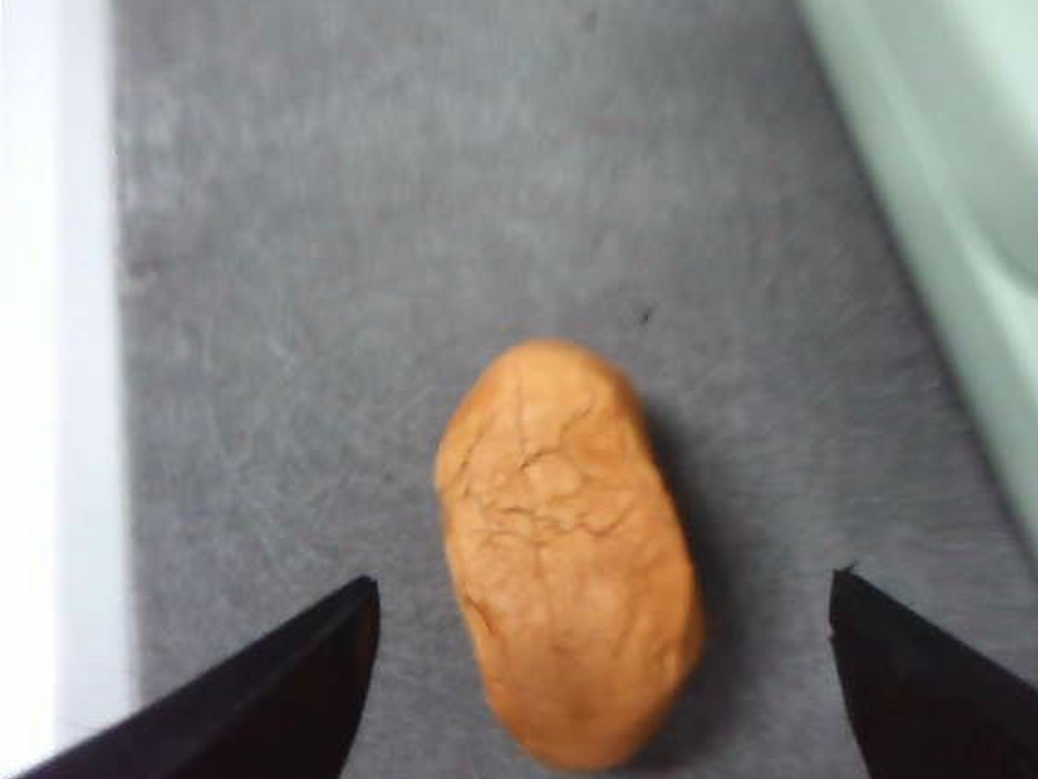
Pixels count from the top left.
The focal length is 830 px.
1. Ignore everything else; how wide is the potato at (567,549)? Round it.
The breadth of the potato at (567,549) is about 5 centimetres.
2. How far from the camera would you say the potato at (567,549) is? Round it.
In this image, the depth of the potato at (567,549) is roughly 16 centimetres.
